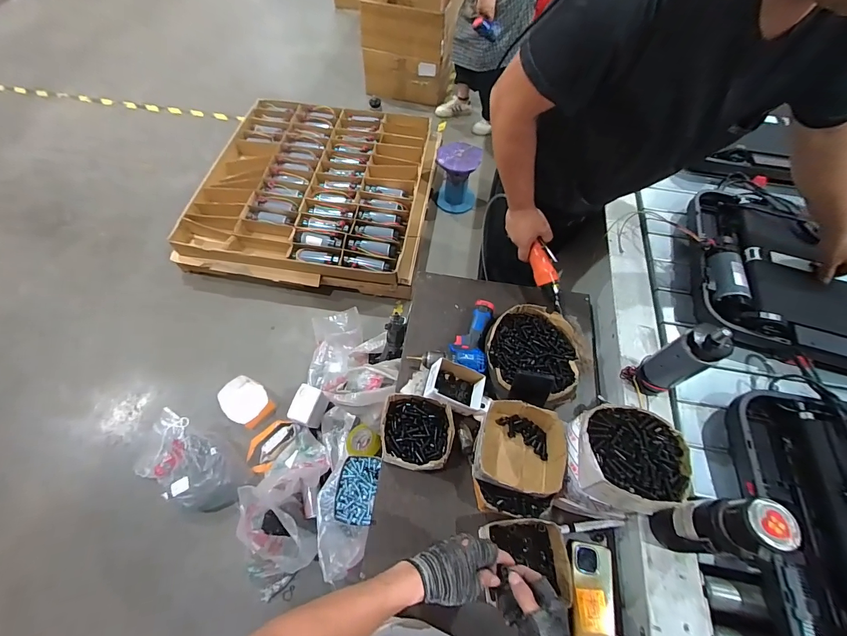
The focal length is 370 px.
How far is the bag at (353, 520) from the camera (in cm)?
105.1
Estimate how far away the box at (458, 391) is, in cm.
85.7
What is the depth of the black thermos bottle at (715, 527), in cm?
60.9
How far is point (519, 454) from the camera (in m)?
0.687
